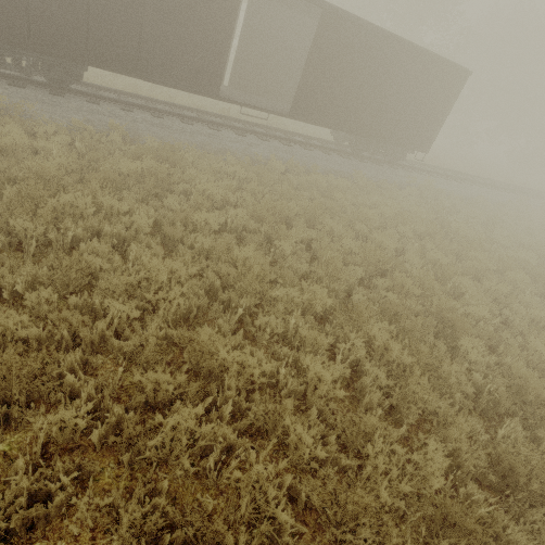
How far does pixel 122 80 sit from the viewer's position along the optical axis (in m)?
16.0

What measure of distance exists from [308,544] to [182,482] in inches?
50.6

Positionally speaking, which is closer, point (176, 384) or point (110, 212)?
point (176, 384)

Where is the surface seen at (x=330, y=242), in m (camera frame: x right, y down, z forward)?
(1.40, -0.76, 8.53)

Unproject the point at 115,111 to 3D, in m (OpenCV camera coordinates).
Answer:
(-4.94, -5.08, 10.33)

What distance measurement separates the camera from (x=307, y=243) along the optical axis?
27.3 ft

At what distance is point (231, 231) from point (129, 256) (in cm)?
260

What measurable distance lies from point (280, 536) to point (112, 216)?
5.37 meters

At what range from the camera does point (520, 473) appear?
4.17 m

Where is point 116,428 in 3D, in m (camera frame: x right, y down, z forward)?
(-1.54, 1.51, 3.47)

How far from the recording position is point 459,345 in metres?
6.19

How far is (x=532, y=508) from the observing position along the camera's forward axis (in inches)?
174

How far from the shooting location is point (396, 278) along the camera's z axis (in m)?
7.16

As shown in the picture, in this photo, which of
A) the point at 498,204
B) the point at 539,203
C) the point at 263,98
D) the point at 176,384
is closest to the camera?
the point at 176,384

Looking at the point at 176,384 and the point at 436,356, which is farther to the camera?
the point at 436,356

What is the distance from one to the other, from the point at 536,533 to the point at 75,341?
5.54 meters

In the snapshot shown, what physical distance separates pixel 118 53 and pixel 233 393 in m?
9.99

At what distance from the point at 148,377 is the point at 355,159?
14.9 meters

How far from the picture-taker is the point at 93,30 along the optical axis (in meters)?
8.65

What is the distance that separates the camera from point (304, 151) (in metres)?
14.0

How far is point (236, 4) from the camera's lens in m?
9.59

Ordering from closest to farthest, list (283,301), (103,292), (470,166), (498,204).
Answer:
(103,292), (283,301), (498,204), (470,166)

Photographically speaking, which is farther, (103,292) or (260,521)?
(103,292)
